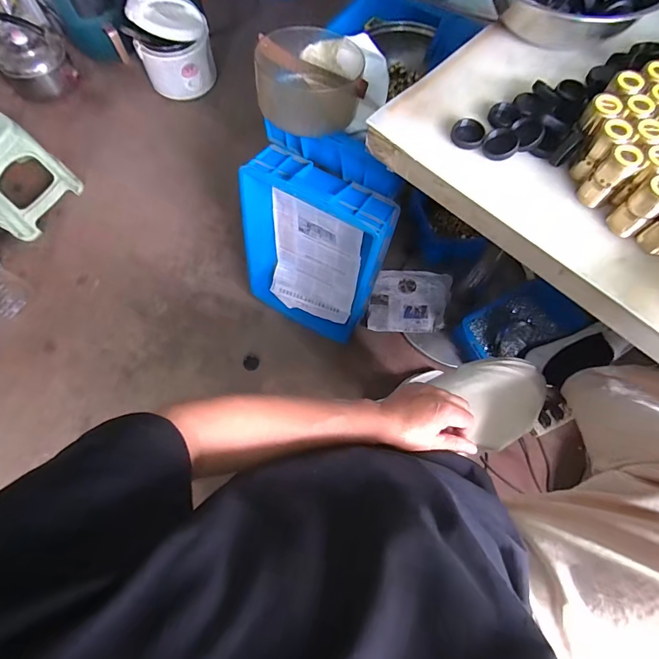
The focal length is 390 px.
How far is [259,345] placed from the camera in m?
1.239

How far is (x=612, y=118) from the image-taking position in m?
0.478

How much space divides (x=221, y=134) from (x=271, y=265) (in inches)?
27.83

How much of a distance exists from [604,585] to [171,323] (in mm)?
1202

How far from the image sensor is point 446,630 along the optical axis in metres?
0.269

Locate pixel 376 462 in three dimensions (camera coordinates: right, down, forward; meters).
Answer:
(0.048, 0.135, 0.396)

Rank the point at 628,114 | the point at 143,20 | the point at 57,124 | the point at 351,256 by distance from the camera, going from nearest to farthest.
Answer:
1. the point at 628,114
2. the point at 351,256
3. the point at 143,20
4. the point at 57,124

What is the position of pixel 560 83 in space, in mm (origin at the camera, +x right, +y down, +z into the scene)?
(344, -365, 579)

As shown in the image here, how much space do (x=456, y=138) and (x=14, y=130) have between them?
1351 mm

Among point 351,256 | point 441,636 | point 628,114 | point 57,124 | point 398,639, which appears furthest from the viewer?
point 57,124

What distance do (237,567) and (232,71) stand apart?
6.033 feet

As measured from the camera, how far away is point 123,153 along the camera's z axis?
5.091 feet

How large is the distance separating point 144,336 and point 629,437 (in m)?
1.244

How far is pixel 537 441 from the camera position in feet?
3.673

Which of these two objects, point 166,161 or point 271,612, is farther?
point 166,161

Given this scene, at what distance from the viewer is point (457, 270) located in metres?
1.263

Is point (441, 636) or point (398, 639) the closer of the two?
point (398, 639)

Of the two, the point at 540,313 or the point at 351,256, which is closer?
the point at 351,256

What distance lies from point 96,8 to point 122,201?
0.747m

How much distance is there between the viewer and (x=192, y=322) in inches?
49.05

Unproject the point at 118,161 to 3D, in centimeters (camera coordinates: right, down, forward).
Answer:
(-83.6, -66.5, 154.1)

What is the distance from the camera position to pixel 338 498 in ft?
1.075

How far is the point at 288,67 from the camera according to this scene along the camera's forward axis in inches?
31.89
